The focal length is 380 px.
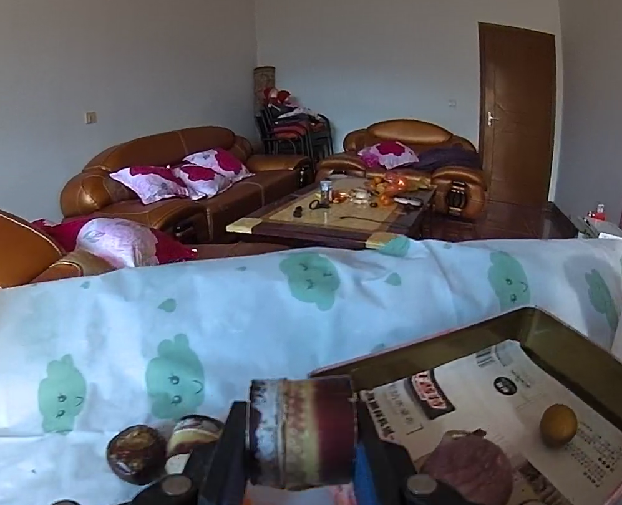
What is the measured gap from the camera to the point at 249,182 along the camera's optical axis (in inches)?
116.01

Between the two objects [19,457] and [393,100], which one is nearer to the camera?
[19,457]

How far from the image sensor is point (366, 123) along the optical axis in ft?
13.877

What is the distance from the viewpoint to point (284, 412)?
0.095 meters

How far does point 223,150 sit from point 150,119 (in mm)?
716

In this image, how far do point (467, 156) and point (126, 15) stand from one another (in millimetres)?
3276

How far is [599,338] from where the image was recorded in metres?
0.283

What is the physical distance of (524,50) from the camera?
3.390m

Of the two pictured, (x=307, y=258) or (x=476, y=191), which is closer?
(x=307, y=258)

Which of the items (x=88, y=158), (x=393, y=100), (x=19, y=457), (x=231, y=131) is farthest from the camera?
(x=393, y=100)

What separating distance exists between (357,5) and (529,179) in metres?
2.815

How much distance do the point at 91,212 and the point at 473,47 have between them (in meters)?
4.056

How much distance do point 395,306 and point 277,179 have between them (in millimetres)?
2918

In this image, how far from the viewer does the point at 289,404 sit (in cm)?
9.7

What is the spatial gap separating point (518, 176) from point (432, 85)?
1407 millimetres

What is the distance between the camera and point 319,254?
0.322 meters

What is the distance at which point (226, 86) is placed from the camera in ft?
12.557

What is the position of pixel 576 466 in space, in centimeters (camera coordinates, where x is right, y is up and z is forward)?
(16.5, -12.0, 16.3)

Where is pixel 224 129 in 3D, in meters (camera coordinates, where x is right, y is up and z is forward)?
(-0.830, 1.241, 3.588)

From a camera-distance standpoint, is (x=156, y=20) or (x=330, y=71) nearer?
(x=156, y=20)

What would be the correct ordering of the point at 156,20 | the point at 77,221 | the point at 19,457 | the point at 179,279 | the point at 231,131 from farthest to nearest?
1. the point at 231,131
2. the point at 156,20
3. the point at 77,221
4. the point at 179,279
5. the point at 19,457

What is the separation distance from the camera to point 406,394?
0.231m

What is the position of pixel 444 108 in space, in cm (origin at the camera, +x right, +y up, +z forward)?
(148.0, 166.5, 390.3)
